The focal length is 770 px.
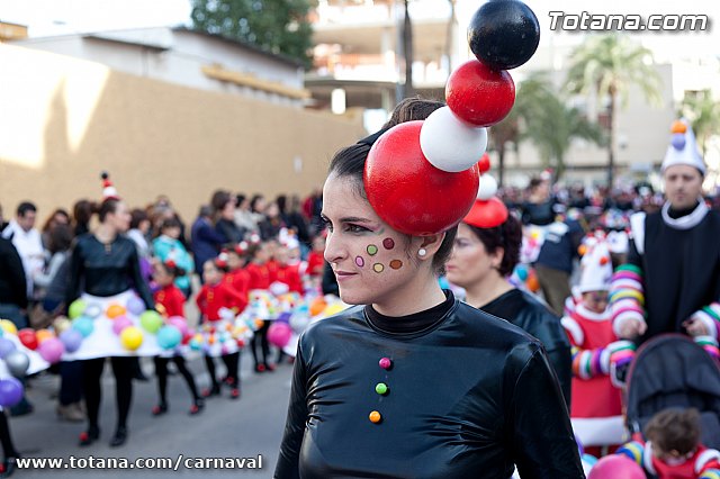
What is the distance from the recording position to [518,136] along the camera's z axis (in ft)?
134

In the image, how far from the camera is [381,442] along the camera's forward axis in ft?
5.73

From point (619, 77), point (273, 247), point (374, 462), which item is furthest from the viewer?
point (619, 77)

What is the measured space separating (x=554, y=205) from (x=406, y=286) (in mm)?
10112

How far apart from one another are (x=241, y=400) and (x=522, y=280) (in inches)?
123

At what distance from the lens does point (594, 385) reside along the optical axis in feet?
15.0

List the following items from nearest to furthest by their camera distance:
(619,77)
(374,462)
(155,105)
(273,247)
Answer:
(374,462) < (273,247) < (155,105) < (619,77)

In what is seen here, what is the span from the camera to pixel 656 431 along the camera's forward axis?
3590mm

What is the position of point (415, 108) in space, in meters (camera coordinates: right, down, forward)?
(0.14, -0.32, 1.88)

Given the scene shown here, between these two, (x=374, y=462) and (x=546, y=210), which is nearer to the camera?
(x=374, y=462)

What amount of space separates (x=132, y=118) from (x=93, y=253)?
30.3 ft

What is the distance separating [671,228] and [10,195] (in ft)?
31.6

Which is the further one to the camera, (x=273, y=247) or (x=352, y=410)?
(x=273, y=247)

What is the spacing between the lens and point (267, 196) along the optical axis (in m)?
21.8

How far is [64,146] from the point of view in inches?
493

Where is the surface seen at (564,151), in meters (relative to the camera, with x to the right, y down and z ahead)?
(11.32, -4.90, 42.62)

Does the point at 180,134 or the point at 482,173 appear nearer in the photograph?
the point at 482,173

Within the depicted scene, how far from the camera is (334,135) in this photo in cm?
2802

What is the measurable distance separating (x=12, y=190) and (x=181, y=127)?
6215 mm

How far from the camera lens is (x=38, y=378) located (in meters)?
8.56

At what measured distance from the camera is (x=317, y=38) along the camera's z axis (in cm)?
4012

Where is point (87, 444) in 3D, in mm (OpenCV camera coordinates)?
(-2207, 1661, 6219)

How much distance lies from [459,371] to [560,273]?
26.4 feet
